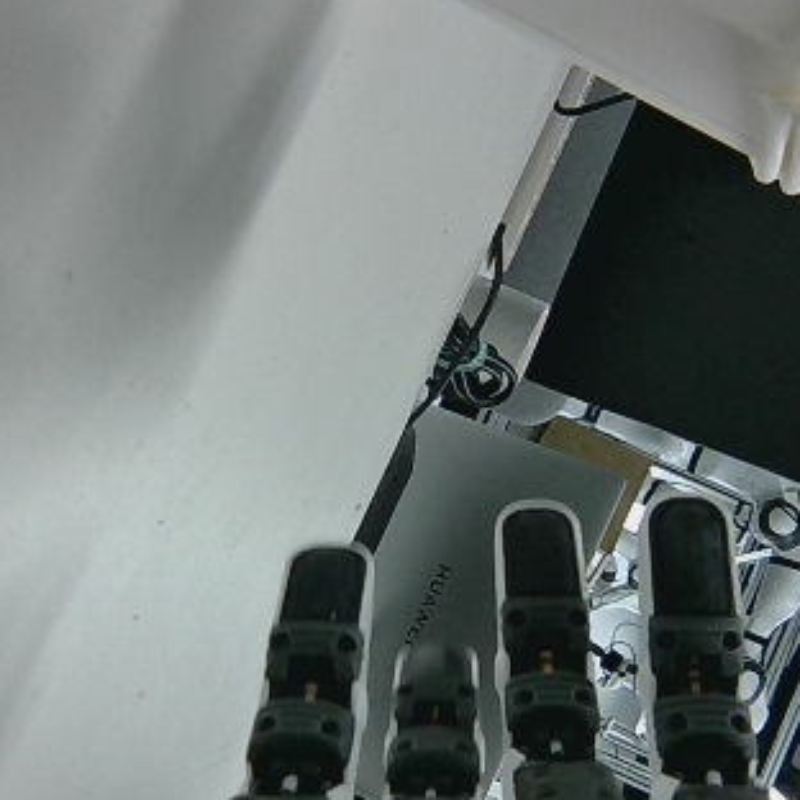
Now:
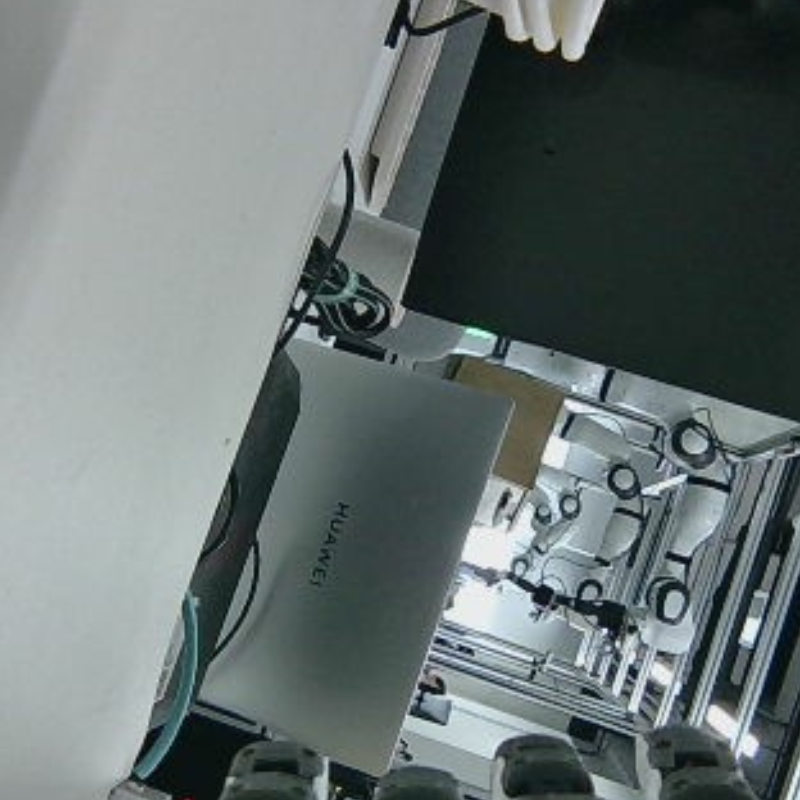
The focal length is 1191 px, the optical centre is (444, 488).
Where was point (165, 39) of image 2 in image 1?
[372, 133]
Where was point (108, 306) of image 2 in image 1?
[286, 384]
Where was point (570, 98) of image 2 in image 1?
[713, 187]
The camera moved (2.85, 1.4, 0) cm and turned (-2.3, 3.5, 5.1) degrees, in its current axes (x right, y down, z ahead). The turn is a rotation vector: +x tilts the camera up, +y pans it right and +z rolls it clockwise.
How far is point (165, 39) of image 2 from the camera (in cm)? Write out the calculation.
Match in image 1: (372, 133)
Lens distortion: small
With the camera's turn undone = (372, 133) rotated by (2.3, -3.5, -5.1) degrees = (263, 89)
Disparity in x = 263 - 165 = 98 px
Pixels from centre = 263 - 444 = -181 px
Depth = (focal length × move right - pixels from centre × move ahead) / disparity = (1191 × 2.85 - (-181) × 0) / 98 = (3394.35 - 0) / 98 = 3394.35 / 98 = 34.6 cm
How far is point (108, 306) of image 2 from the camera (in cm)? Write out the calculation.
Match in image 1: (286, 384)
Lens distortion: small
With the camera's turn undone = (286, 384) rotated by (2.3, -3.5, -5.1) degrees = (200, 352)
Disparity in x = 200 - 108 = 92 px
Pixels from centre = 200 - 444 = -244 px
Depth = (focal length × move right - pixels from centre × move ahead) / disparity = (1191 × 2.85 - (-244) × 0) / 92 = (3394.35 - 0) / 92 = 3394.35 / 92 = 36.9 cm
